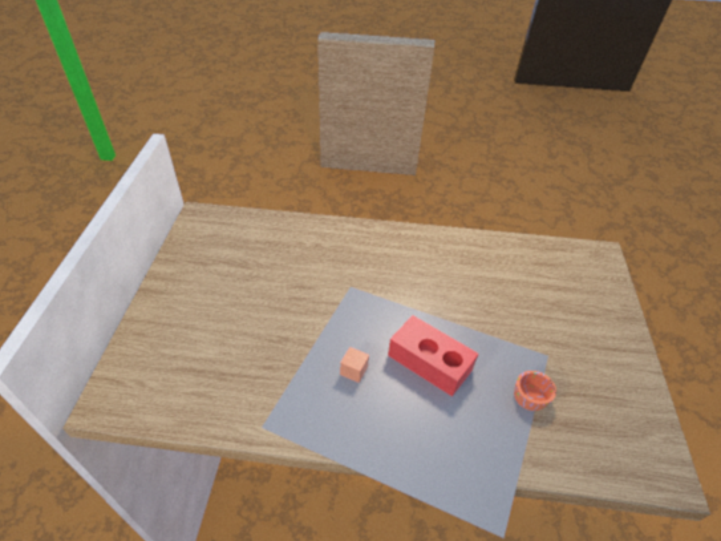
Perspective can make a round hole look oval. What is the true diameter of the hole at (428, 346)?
around 3.0 centimetres

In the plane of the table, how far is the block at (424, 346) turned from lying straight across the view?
around 37°

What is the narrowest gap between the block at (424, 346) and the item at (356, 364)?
around 3.8 centimetres

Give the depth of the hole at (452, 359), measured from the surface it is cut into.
around 2.9 centimetres

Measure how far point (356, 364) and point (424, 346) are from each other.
around 10.9 centimetres

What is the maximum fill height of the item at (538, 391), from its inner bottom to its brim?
around 2.4 centimetres

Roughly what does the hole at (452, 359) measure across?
around 3.0 centimetres

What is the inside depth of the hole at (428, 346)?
around 1.6 centimetres

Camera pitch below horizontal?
around 45°

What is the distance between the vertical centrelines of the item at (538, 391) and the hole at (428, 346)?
around 16.0 centimetres

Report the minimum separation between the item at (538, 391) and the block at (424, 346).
around 6.2 centimetres

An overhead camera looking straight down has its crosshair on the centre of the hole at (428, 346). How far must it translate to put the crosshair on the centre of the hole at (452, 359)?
around 3.9 centimetres

